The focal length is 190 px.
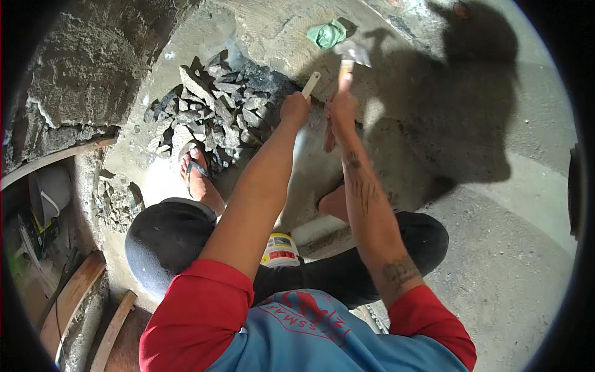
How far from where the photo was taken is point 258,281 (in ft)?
1.332

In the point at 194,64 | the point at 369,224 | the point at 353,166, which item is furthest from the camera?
the point at 194,64

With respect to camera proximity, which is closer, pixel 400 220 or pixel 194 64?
pixel 400 220

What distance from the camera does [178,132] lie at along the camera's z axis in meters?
0.519

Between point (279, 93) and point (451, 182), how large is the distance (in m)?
0.913

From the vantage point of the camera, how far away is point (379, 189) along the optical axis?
1.071 feet

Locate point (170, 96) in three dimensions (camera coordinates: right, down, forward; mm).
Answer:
(-394, -314, 473)

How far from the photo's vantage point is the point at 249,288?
189mm

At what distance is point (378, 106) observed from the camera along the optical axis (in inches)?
23.79

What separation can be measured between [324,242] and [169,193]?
2.152 feet

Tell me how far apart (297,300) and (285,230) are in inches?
17.97

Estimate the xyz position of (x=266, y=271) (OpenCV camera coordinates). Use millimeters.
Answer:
(-59, 191, 433)

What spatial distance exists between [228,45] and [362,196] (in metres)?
0.622

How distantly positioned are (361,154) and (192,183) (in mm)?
477

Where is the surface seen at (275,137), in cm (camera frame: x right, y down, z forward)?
(-3.0, -10.6, 36.2)

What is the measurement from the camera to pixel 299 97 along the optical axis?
18.88 inches

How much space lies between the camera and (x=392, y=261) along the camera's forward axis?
25.8 cm

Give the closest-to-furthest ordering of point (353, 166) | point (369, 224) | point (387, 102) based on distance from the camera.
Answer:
point (369, 224) < point (353, 166) < point (387, 102)

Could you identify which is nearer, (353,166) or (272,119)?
(353,166)

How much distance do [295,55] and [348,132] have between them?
0.366 metres

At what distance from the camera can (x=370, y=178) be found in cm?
33.5

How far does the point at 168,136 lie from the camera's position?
552mm
